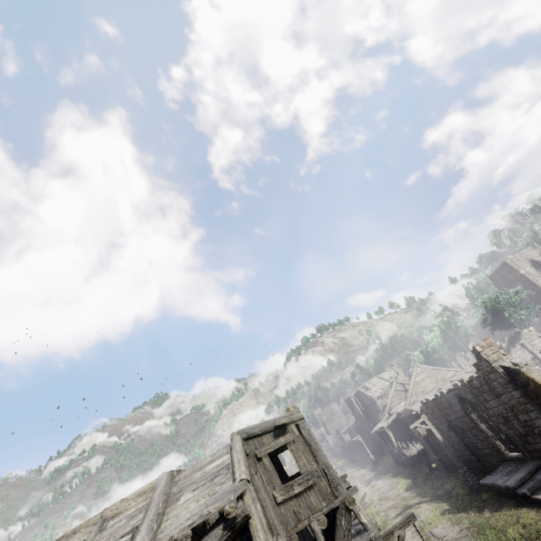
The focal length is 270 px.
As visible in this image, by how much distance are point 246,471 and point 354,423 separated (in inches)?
2391

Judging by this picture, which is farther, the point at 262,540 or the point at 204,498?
the point at 204,498

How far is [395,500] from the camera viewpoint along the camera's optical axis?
24.0 meters

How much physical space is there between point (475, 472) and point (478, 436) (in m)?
3.19

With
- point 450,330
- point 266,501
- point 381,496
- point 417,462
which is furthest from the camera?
point 450,330

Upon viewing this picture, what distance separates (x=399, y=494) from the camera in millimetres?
24875

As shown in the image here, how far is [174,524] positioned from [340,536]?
15.6ft

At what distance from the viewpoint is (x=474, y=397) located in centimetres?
1727

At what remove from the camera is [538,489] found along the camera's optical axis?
13.5 m

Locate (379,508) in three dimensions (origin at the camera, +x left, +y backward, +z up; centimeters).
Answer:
(-990, -2445, -2151)

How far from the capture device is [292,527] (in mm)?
8039

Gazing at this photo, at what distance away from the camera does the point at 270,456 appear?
1265 cm

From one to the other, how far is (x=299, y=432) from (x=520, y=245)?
163 ft

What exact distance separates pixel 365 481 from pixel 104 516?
139ft

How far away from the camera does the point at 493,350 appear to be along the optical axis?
15141 mm

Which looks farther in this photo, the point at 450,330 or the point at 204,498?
the point at 450,330

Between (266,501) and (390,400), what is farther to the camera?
(390,400)

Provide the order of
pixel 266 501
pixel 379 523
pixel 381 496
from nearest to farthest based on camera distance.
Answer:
pixel 266 501 → pixel 379 523 → pixel 381 496

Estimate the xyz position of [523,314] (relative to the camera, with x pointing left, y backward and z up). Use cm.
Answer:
(-2928, -3128, -513)

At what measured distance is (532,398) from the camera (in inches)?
534

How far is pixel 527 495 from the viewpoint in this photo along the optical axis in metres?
13.4

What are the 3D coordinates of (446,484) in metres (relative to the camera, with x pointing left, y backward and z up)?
(-13.13, -20.16, -15.97)

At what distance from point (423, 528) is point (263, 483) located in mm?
15585
